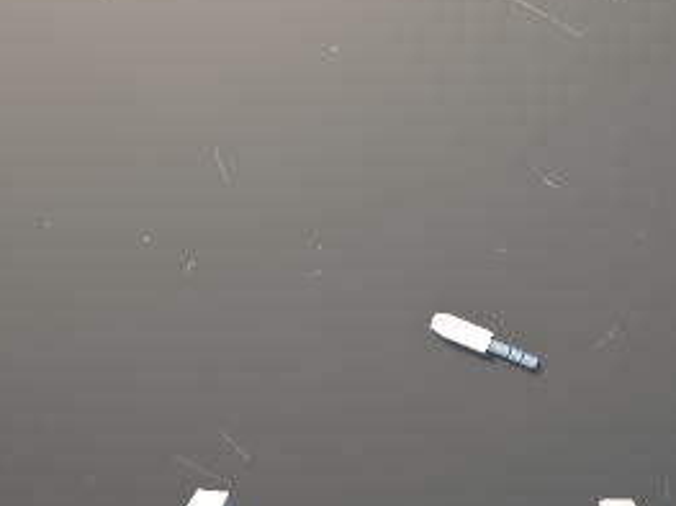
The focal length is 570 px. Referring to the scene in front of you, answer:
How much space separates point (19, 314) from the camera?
1.119 ft

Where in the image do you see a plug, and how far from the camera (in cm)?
(476, 337), 28.2 cm

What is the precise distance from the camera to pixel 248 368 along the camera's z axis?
32.2 cm

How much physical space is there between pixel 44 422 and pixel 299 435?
0.640ft

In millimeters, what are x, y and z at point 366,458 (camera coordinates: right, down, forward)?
(16, 124, 327)

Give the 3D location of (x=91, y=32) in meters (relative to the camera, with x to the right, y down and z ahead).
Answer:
(-0.138, -0.125, 0.283)

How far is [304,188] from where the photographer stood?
28.8 centimetres

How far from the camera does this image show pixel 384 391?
31.2 centimetres

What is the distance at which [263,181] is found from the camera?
0.29 m

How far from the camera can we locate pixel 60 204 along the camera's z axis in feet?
1.03

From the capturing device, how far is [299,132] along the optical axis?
28.1 cm

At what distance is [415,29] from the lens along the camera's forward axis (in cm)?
25.8

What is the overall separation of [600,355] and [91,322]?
0.30m
